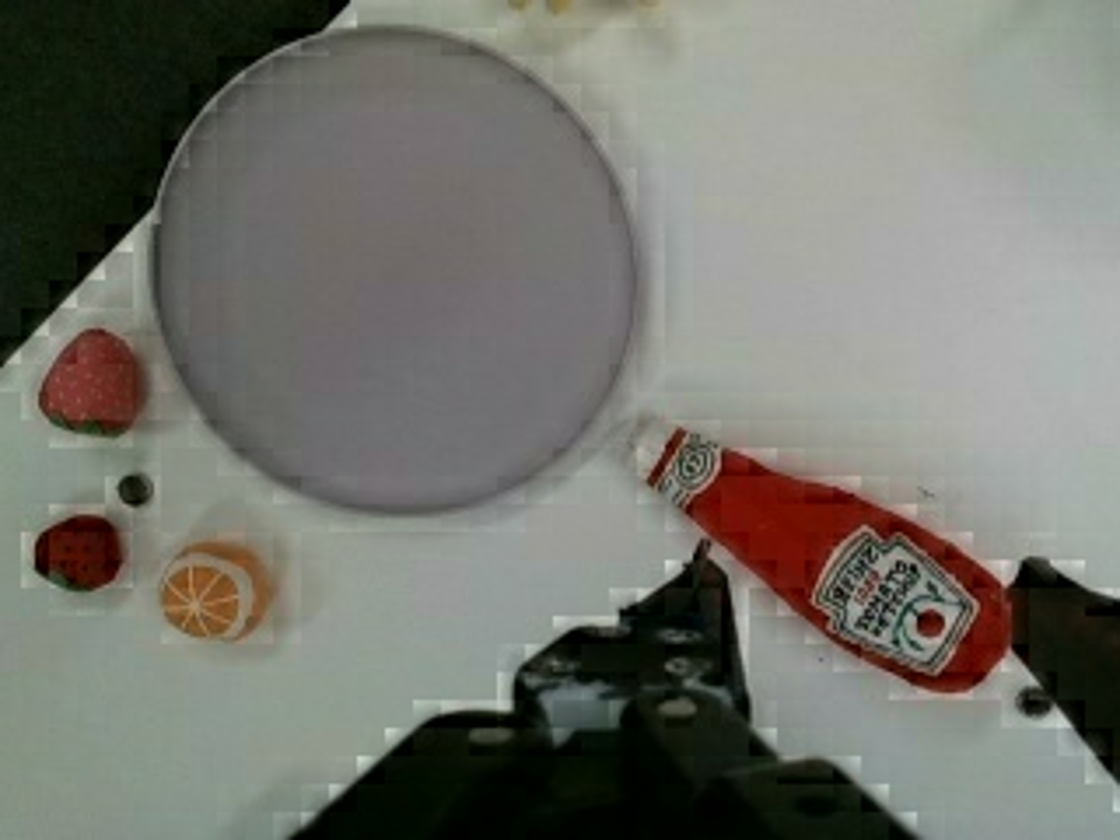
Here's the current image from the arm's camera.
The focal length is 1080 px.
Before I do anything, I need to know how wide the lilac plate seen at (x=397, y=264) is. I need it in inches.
9.7
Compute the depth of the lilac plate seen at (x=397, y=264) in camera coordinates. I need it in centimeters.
54.6
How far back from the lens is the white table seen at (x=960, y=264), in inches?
22.4
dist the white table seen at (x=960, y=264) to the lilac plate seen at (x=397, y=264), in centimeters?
29.1
